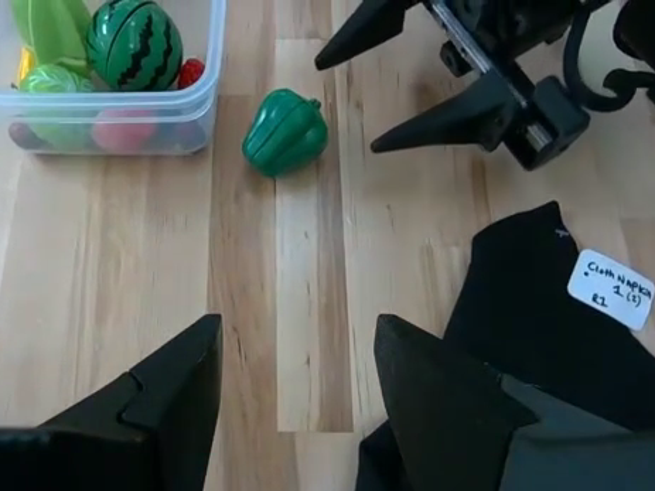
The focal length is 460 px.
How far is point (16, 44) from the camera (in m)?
0.336
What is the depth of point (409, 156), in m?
0.315
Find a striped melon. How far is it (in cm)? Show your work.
Position in the image: (136, 45)
Edge pixels: (88, 45), (183, 45)
Apparent size = 183 − 88 = 95 px
Actual size ≈ 5.9 cm
Distance from the camera = focal length × actual size ÷ apparent size = 460 × 5.9 ÷ 95 = 28.6 cm
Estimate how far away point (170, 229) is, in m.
0.302
